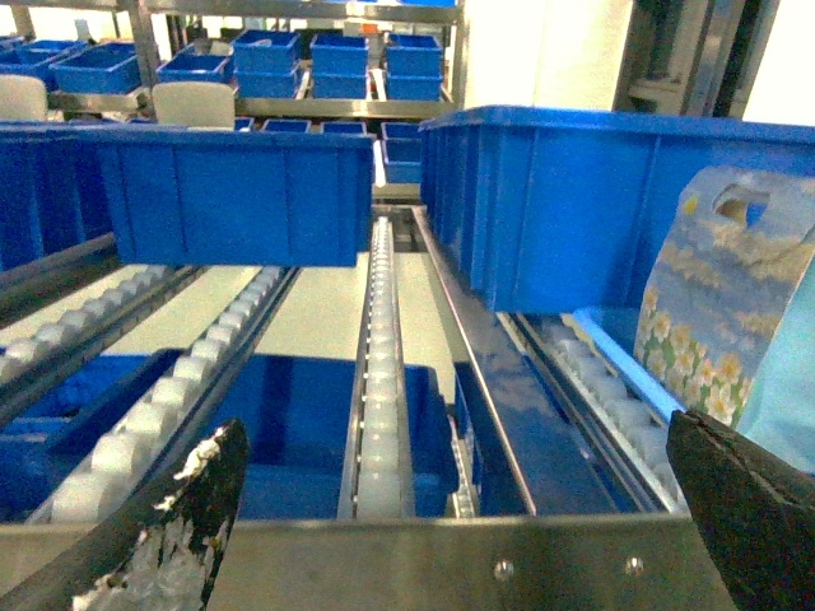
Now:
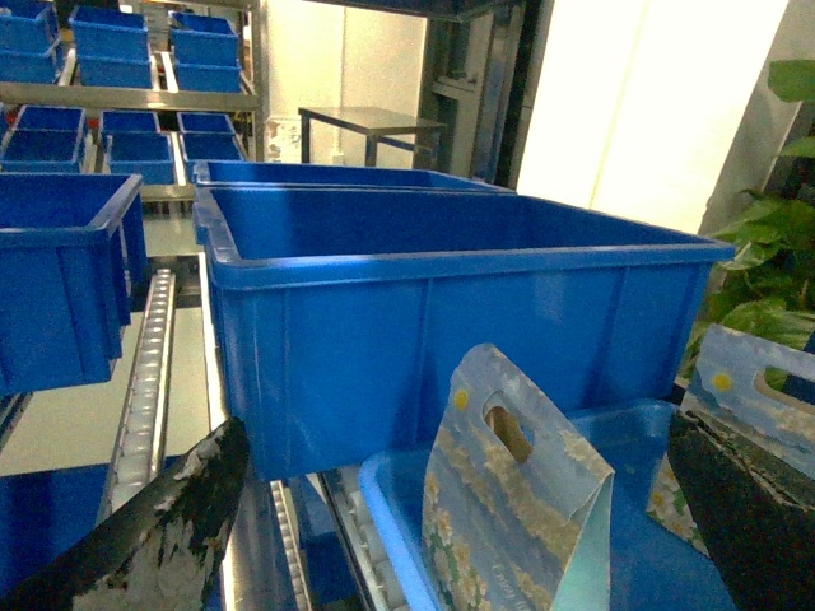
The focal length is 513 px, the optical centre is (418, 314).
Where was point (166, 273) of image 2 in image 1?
[385, 220]
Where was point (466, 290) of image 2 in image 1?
[690, 155]
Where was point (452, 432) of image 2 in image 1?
[678, 240]
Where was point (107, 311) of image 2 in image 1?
[361, 206]
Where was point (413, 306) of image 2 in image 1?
[639, 163]
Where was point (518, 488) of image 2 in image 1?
[750, 243]
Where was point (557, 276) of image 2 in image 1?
[783, 153]
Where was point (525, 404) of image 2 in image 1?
[759, 185]
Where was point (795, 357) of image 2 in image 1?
out of view
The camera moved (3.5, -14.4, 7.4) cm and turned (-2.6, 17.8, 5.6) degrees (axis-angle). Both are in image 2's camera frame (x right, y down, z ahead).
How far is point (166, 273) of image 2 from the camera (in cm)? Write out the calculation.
In image 1: (385, 220)
Lens distortion: small
Without the rotation = (385, 220) rotated by (2.6, -17.8, -5.6) degrees = (204, 200)
Disparity in y = 200 - 273 = -73 px
Pixels from centre = 200 - 314 = -114 px
Depth = (focal length * move down - pixels from centre * move ahead) / disparity = (513 * (-14.4) - (-114) * 7.4) / (-73) = (-7387.2 - (-843.6)) / (-73) = -6543.6 / (-73) = 89.6 cm
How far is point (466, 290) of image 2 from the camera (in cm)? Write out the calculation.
In image 1: (690, 155)
Lens distortion: small
Without the rotation = (690, 155) rotated by (2.6, -17.8, -5.6) degrees = (497, 130)
Disparity in y = 130 - 290 = -160 px
Pixels from centre = 130 - 314 = -184 px
Depth = (focal length * move down - pixels from centre * move ahead) / disparity = (513 * (-14.4) - (-184) * 7.4) / (-160) = (-7387.2 - (-1361.6)) / (-160) = -6025.6 / (-160) = 37.7 cm
